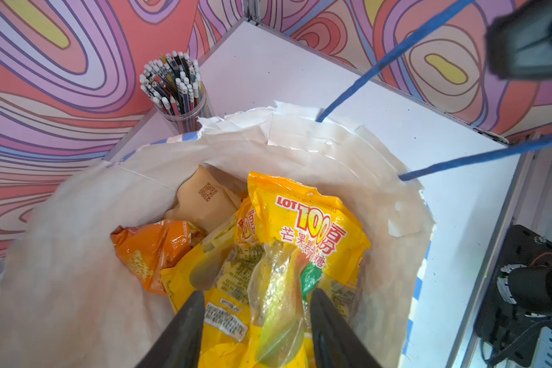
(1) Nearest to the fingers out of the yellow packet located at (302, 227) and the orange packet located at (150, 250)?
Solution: The yellow packet.
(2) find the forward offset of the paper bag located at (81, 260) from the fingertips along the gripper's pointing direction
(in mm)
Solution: 86 mm.
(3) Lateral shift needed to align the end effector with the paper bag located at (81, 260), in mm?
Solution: 160 mm left.
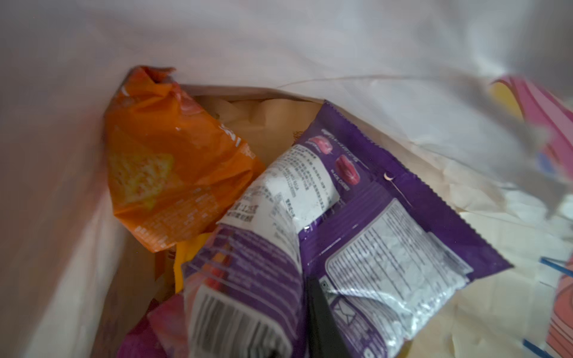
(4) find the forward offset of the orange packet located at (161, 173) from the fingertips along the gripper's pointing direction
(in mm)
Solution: 30 mm.
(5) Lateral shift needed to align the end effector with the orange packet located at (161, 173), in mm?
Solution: 62 mm left.
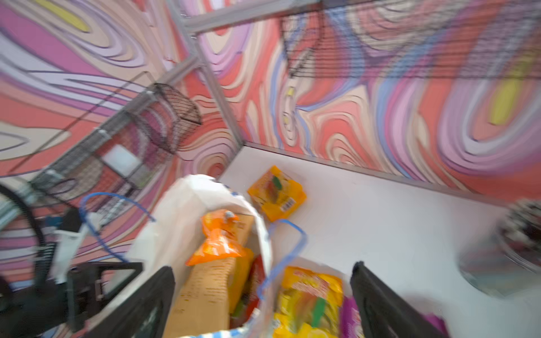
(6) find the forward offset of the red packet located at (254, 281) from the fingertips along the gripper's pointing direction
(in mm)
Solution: 206 mm.
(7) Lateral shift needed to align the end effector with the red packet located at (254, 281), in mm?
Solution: 9 mm left.
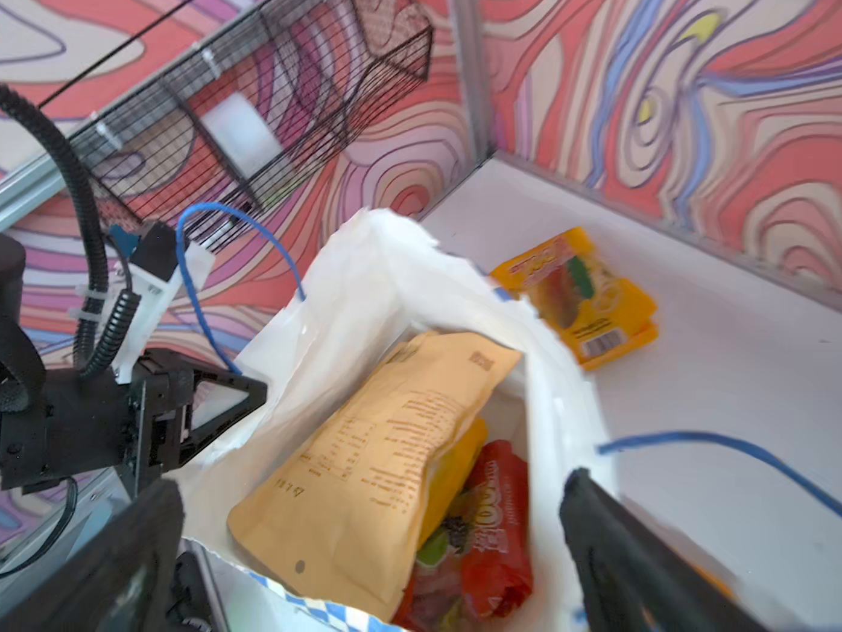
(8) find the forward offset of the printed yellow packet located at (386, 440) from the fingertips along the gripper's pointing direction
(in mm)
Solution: 174 mm.
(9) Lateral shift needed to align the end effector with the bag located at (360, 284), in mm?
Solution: 1 mm left.
